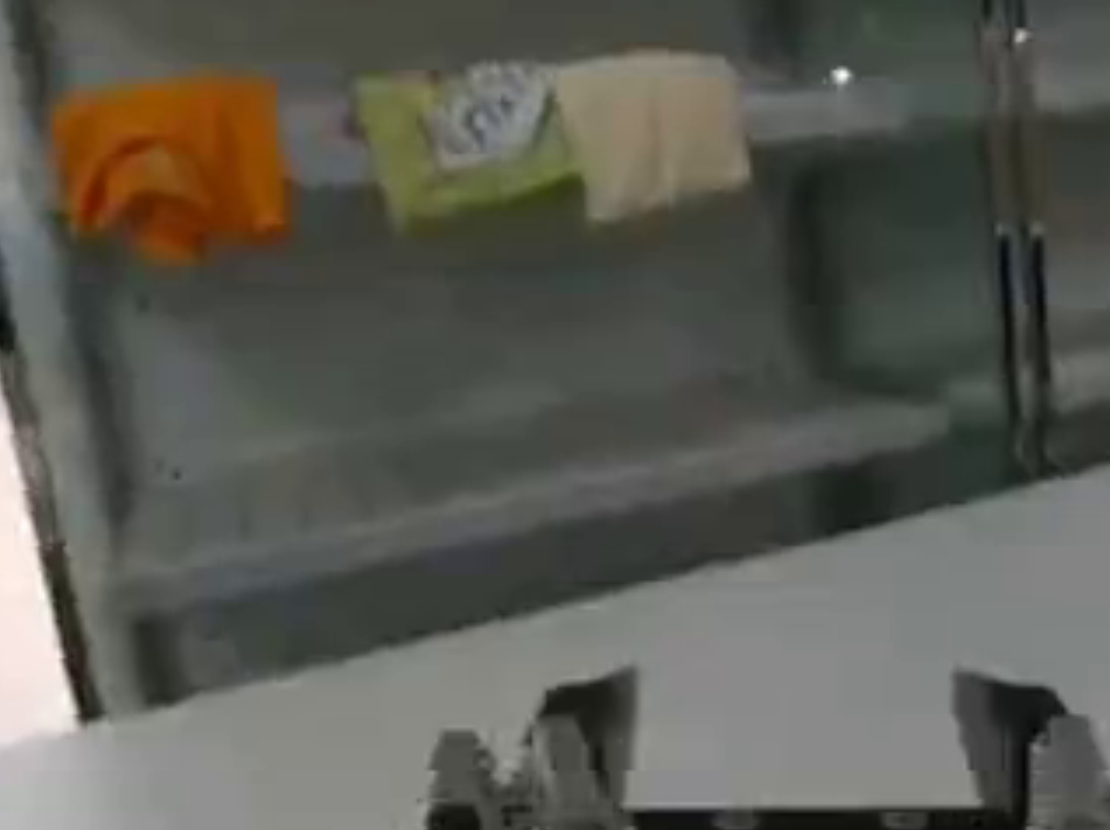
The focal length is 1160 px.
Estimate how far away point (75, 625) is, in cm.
92.4
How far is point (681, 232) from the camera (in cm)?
159.8
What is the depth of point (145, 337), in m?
1.35
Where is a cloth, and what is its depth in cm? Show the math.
Pixel: (169, 148)
Endpoints: (159, 86), (184, 259)
Apparent size = sqrt((184 - 159)^2 + (259 - 86)^2) = 175 px
Physical size ≈ 15.1 cm
Depth = focal length * physical size / apparent size = 1160 * 15.1 / 175 = 100.1 cm
